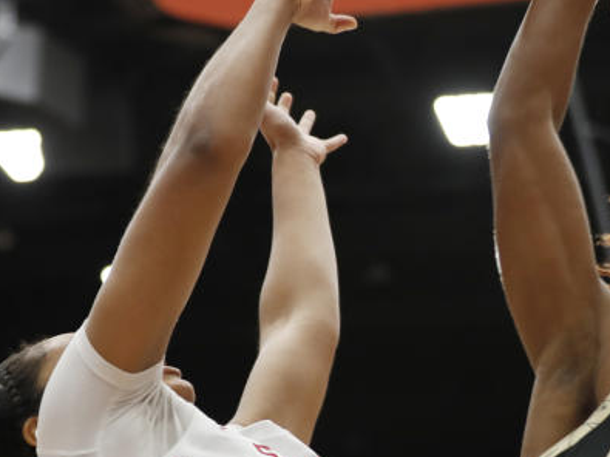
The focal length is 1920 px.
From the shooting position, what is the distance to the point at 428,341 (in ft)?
43.3

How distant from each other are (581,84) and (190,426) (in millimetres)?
6867

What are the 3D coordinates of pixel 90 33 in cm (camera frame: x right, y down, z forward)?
(-96, -88, 882)

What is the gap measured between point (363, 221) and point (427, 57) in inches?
79.9

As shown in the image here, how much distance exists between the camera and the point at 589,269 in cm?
285

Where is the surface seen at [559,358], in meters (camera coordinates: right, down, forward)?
(0.37, 0.19, 2.80)

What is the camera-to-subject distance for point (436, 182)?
36.3 ft

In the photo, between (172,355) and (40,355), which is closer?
(40,355)

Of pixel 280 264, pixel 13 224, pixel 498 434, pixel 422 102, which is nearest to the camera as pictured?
pixel 280 264

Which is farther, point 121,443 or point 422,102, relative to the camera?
point 422,102

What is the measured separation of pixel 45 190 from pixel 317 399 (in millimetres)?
8105

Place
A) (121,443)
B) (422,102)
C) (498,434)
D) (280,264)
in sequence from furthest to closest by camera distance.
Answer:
(498,434), (422,102), (280,264), (121,443)

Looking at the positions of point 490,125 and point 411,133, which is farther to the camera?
point 411,133

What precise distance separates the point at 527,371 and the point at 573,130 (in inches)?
132

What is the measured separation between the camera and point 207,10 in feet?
26.6

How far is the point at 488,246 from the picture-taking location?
11823 mm

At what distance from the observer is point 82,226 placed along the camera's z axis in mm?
11582

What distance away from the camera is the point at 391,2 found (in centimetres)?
787

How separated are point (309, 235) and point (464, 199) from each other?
809 cm

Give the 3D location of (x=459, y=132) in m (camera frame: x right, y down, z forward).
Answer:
(0.72, -0.45, 8.98)

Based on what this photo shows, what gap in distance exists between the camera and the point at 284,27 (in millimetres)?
3035

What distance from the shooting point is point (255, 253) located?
1145cm

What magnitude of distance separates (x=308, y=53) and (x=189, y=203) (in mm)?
7563
